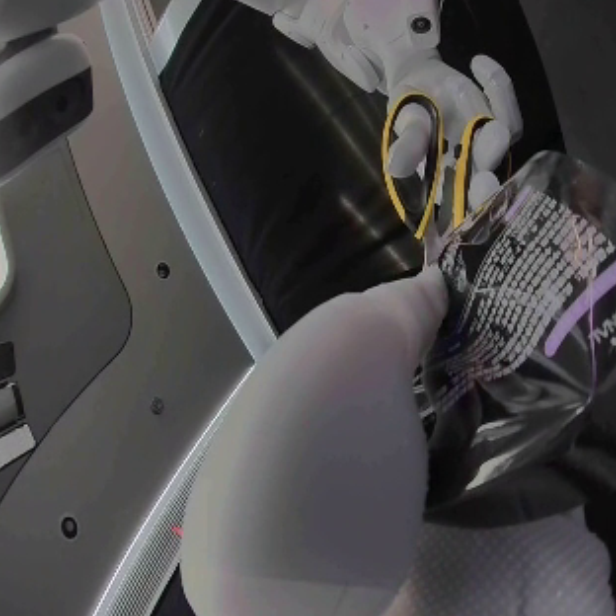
Input: Depth to the spot at pixel (366, 192), please. [centimetres]
Output: 113
Input: Depth to the spot at pixel (328, 164), please. [centimetres]
Output: 116
Input: Depth to the spot at pixel (364, 147), please. [centimetres]
Output: 105
Input: Depth to the spot at pixel (176, 192), please. [centimetres]
Output: 139
